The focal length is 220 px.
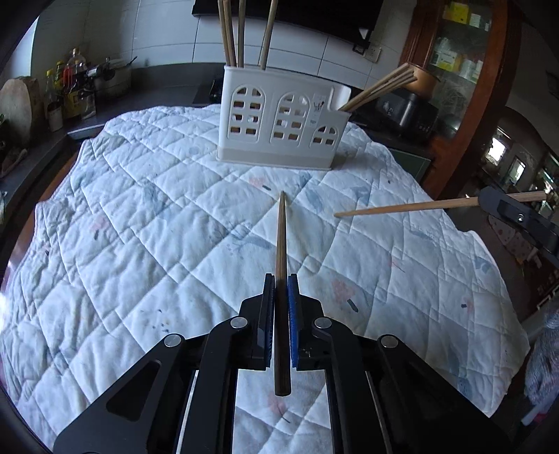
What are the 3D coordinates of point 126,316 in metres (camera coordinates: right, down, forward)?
(-0.124, 0.072, 0.128)

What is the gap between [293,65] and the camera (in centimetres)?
88.2

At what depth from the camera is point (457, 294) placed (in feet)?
0.696

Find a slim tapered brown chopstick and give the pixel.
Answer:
(280, 238)

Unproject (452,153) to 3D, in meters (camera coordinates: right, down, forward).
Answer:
(0.849, -0.362, 0.780)

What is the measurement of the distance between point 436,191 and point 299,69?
0.961m

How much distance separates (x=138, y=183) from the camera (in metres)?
0.238

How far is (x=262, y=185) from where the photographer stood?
11.10 inches

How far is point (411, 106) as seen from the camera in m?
0.728

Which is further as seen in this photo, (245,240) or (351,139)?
(351,139)

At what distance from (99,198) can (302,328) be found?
0.288 metres

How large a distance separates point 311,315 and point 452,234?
1.221 ft

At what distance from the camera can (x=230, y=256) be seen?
0.630 feet

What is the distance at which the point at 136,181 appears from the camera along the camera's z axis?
0.790 feet

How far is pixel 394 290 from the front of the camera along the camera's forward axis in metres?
0.202

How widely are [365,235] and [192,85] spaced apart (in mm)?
1026

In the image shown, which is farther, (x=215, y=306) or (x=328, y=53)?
(x=328, y=53)

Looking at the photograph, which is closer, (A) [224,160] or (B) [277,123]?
(B) [277,123]
